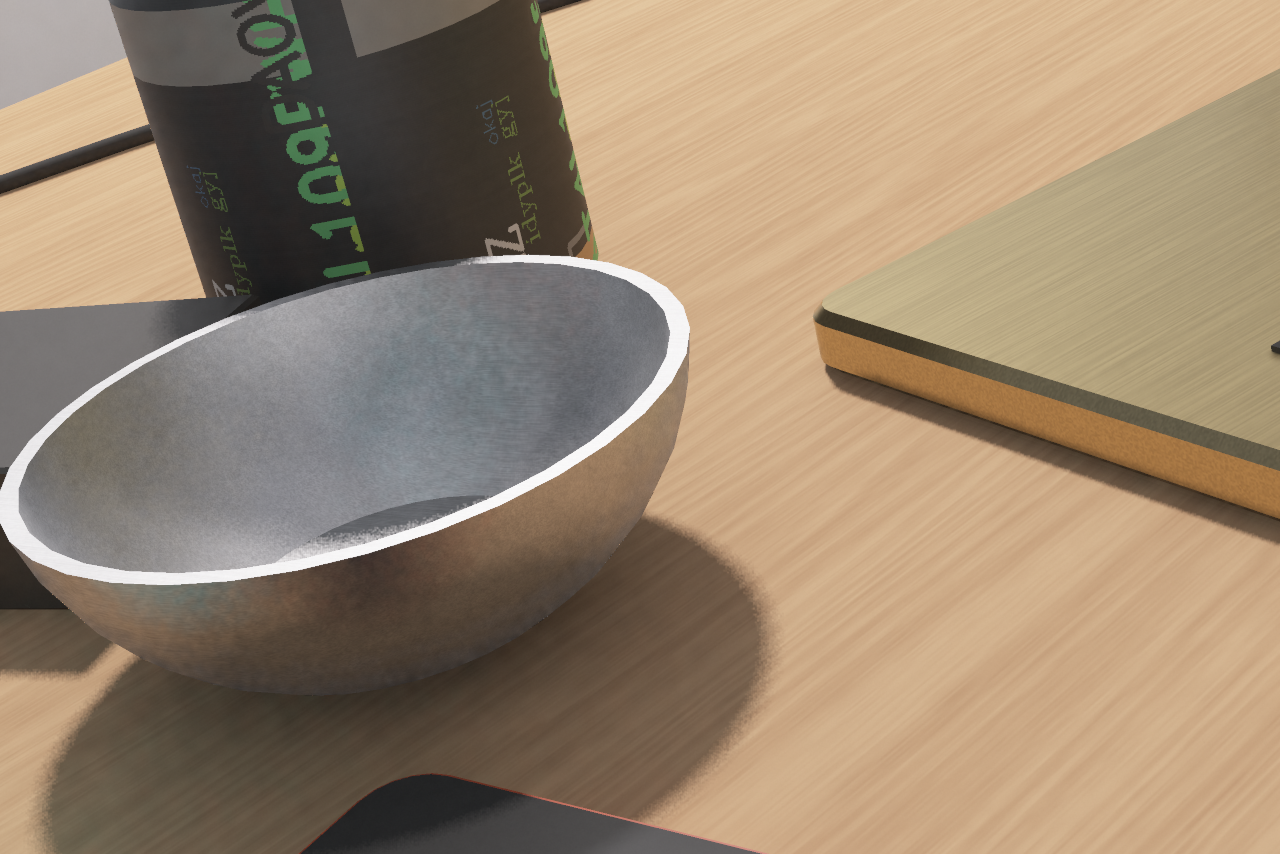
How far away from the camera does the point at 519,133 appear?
417 millimetres

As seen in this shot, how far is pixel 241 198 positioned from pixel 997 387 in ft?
0.49

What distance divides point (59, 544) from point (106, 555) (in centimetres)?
1.2

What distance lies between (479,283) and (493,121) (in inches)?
2.00

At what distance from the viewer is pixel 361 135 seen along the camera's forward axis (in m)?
0.40

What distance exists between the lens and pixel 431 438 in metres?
0.37

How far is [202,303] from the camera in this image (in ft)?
1.35

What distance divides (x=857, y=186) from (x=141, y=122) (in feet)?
0.90

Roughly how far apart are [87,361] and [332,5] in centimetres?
7.9

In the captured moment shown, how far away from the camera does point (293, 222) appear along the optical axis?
1.335ft

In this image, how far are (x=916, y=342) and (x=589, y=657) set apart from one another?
0.09 metres

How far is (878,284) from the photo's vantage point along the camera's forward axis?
0.39 m

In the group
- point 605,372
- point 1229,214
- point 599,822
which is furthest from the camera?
point 1229,214

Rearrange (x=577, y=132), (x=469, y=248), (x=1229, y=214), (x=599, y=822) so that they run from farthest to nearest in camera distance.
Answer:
(x=577, y=132)
(x=469, y=248)
(x=1229, y=214)
(x=599, y=822)

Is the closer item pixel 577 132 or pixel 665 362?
pixel 665 362

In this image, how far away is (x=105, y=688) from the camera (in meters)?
0.34

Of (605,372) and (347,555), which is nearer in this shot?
(347,555)

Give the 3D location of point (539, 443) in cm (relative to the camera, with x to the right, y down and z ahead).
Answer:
(-1.7, 0.3, 36.5)

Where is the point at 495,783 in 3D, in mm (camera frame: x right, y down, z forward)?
(-20, 48, 295)

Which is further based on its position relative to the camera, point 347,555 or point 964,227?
point 964,227

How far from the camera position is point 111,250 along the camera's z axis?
0.55m

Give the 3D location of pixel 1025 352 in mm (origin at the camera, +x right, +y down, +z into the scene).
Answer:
(62, -12, 351)

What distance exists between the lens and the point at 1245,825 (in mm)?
253
